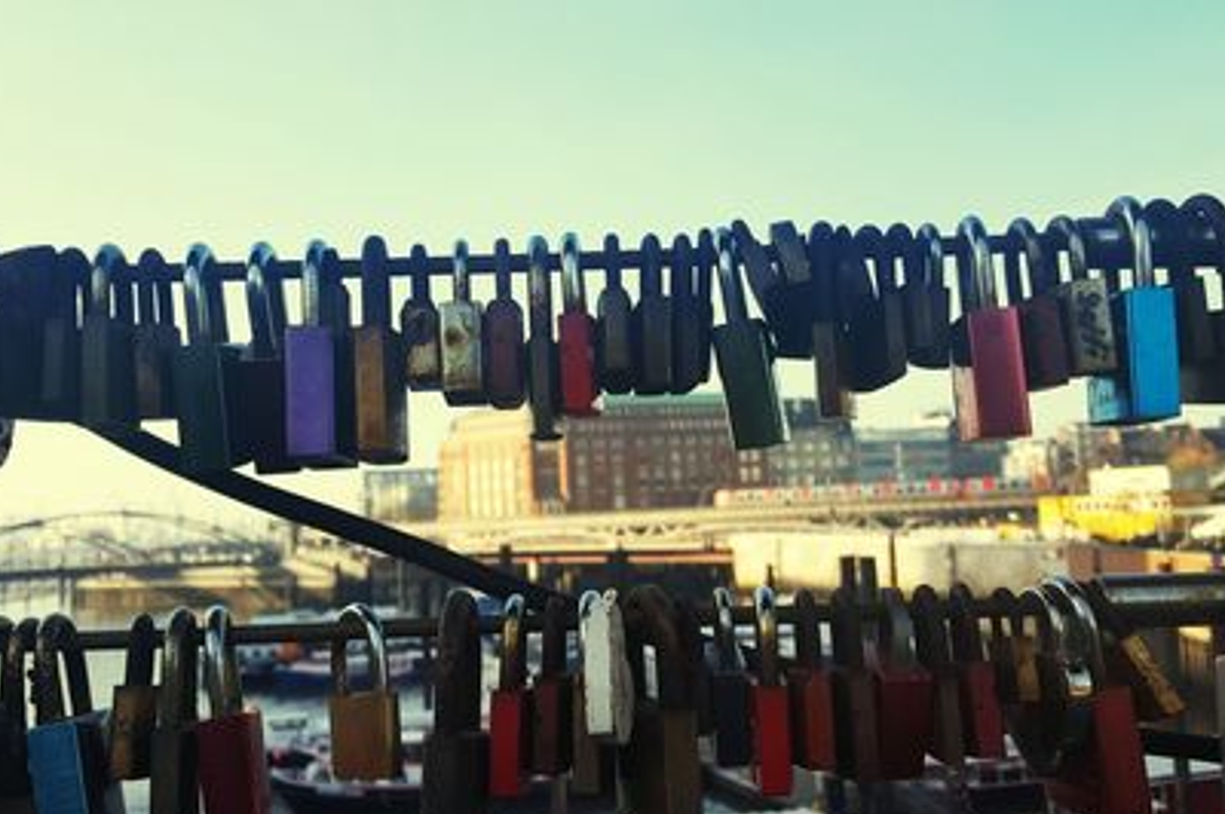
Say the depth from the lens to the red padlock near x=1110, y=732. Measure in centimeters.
I'd estimate 50.6 cm.
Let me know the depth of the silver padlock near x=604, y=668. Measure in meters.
The camera is 0.472 m from the silver padlock near x=604, y=668.
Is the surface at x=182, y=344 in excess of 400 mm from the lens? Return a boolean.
true
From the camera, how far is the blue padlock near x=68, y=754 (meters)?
Somewhere near 0.475 m.
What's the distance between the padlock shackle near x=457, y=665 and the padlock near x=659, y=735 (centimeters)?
Just about 6.5 cm.
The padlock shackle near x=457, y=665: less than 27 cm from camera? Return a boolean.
false
